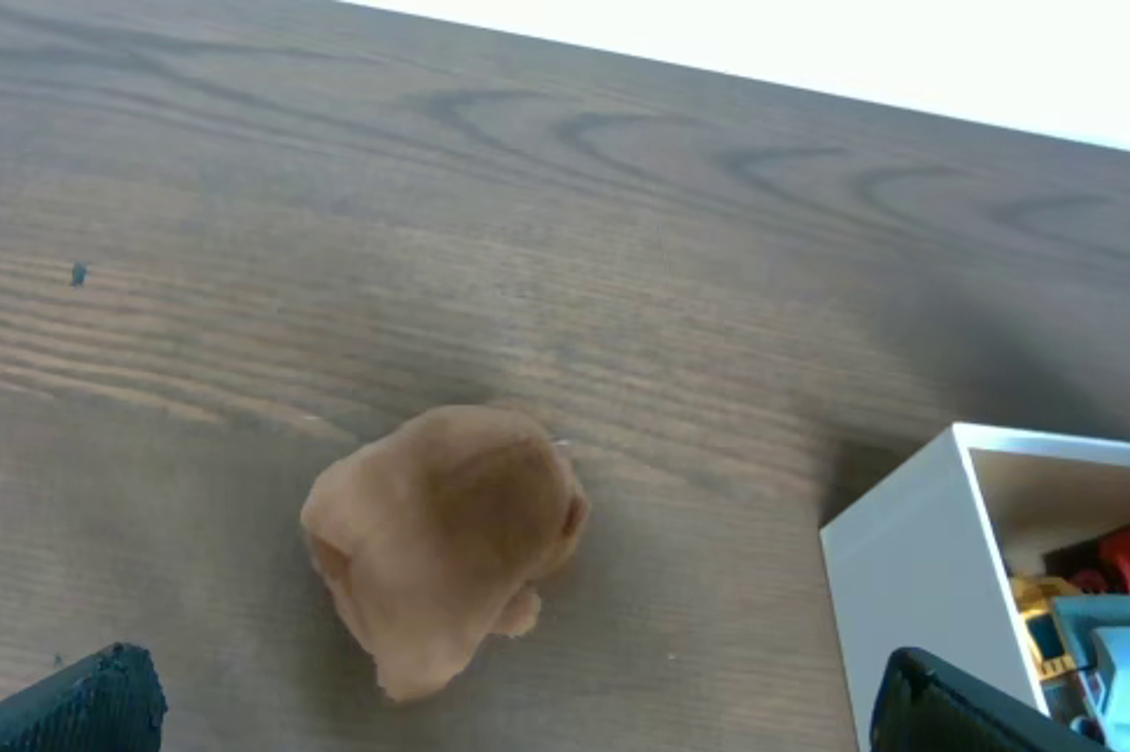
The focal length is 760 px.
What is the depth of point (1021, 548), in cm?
35.3
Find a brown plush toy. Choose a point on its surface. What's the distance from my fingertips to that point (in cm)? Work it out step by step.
Where the fingertips would meet: pixel (497, 687), depth ~ 9.5 cm
Brown plush toy: pixel (446, 513), depth ~ 25.5 cm
Ahead = object depth - fingertip depth = 25.5 - 9.5 = 16.0 cm
Right of the fingertips ~ -1.9 cm
Down from the fingertips ~ -0.2 cm
Total distance = sqrt(ahead**2 + right**2 + down**2) = sqrt(16.0**2 + (-1.9)**2 + (-0.2)**2) = 16.1 cm
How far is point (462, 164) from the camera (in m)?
0.458
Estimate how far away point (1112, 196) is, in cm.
54.0
